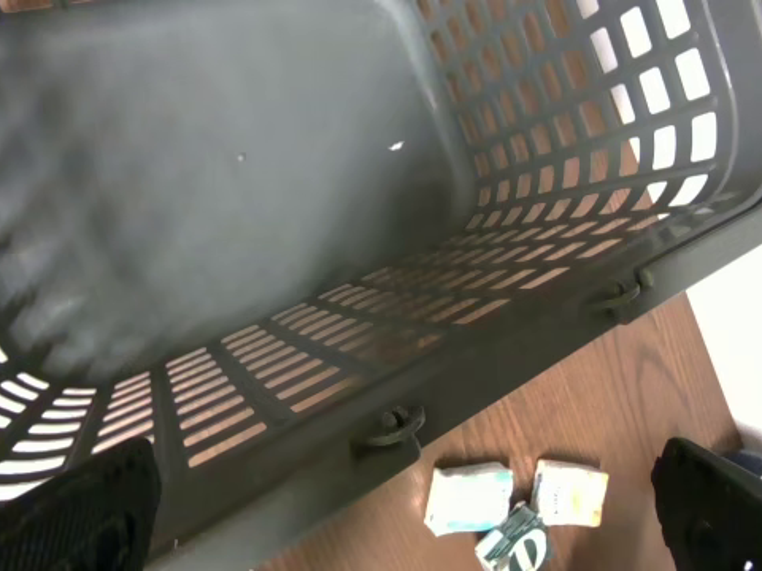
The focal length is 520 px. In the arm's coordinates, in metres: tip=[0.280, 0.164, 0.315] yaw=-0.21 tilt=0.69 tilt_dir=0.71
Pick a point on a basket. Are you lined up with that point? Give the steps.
Basket: at (558, 176)
Where the gripper would land, going straight down: (208, 361)
Gap right in the image ≈ 0.220 m
Gap up in the image ≈ 0.134 m
Image right, in the arm's axes = (cos(yaw), sin(yaw)) = (cos(-0.21), sin(-0.21)) = (0.978, -0.208)
Image up, in the arm's axes = (-sin(yaw), cos(yaw)) = (0.208, 0.978)
Move = gap right × image right + gap up × image up = 0.220 × (0.978, -0.208) + 0.134 × (0.208, 0.978) = (0.243, 0.085) m
New position = tip + move = (0.280, 0.164) + (0.243, 0.085) = (0.523, 0.249) m
Distance to move = √(0.243² + 0.085²) = 0.257 m
Lined up (within 0.02 m)? 0.257 ≥ 0.02, so no
